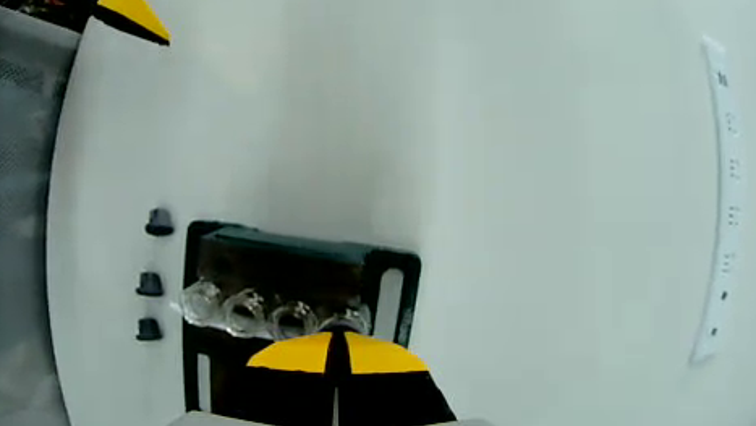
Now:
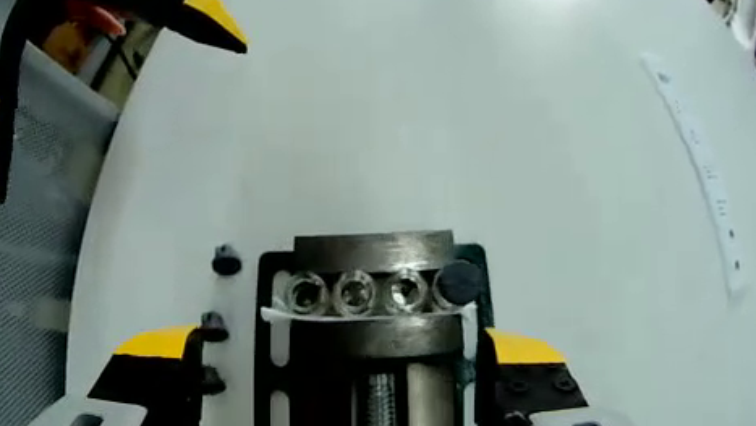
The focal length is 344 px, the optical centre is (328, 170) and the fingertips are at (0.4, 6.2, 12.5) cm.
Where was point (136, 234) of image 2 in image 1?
[91, 182]
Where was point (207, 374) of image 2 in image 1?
[146, 325]
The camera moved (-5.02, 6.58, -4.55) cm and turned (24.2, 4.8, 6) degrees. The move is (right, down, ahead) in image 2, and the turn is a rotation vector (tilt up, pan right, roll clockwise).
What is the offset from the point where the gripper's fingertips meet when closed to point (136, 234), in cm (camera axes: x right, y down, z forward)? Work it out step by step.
Match in image 1: (91, 182)
Lens distortion: large, but it has little effect on this depth
Without the rotation = (91, 182) rotated by (-24.2, -4.8, -6) degrees = (20, 380)
Shift in y = 380 − 234 = 146 px
Pixels from centre = 380 − 170 = 210 px
Depth = (focal length × move down − pixels from centre × move ahead) ÷ shift = (344 × 6.58 − 210 × (-4.55)) ÷ 146 = (2263.52 − (-955.5)) ÷ 146 = 3219.02 ÷ 146 = 22.0 cm
Right of the camera ≈ -14.0 cm
Down from the camera ≈ 4.7 cm
From the fingertips = (right, down, depth) − fingertips = (-14.0, 4.7, 22.0) − (0.4, 6.2, 12.5) = (-14.4, -1.5, 9.5) cm
Would closing now pinch that exact spot? no
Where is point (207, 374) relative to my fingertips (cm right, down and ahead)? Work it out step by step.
Match in image 1: (146, 325)
Lens distortion: too large to triangulate
Depth ≈ 16.4 cm
Right of the camera ≈ -7.0 cm
Down from the camera ≈ 11.7 cm
From the fingertips = (right, down, depth) − fingertips = (-7.0, 11.7, 16.4) − (0.4, 6.2, 12.5) = (-7.4, 5.5, 3.9) cm
Would closing now pinch that exact spot? no
